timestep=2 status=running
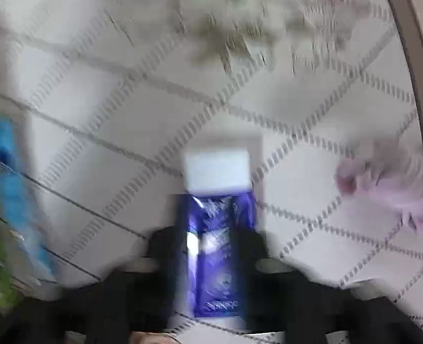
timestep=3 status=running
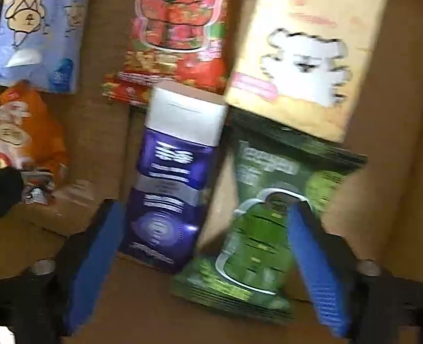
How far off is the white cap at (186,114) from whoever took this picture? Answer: 16.6 cm.
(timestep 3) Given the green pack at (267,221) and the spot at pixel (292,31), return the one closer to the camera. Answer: The spot at pixel (292,31).
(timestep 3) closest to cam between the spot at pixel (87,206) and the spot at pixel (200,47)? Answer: The spot at pixel (200,47).
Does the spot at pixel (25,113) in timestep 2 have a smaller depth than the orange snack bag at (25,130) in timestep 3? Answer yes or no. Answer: No.
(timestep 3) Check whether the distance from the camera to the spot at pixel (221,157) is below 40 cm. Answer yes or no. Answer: Yes.
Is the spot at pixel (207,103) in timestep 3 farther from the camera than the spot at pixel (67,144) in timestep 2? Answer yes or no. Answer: No.
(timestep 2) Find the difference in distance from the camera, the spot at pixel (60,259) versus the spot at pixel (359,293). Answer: 17.0 cm.
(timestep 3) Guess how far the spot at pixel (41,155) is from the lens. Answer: 18.9 cm.
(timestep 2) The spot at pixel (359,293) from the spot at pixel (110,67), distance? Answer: 21.8 cm.
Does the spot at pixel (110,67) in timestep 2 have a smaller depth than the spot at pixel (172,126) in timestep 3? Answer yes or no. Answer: No.
